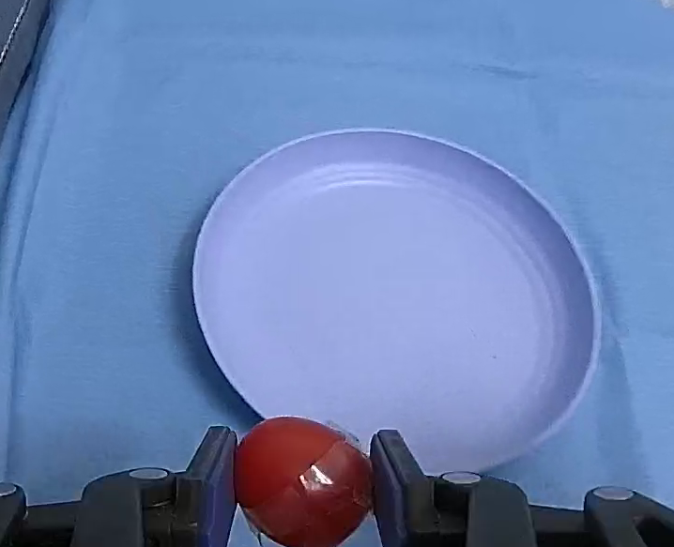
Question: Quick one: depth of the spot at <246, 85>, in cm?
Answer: 43.4 cm

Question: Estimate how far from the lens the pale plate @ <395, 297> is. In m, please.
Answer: 0.348 m

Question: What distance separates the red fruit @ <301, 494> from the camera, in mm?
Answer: 133 mm

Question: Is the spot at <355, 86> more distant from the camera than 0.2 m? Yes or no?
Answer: yes

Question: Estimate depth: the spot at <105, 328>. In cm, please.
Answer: 31.9 cm

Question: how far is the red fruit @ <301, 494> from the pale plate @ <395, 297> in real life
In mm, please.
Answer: 221 mm

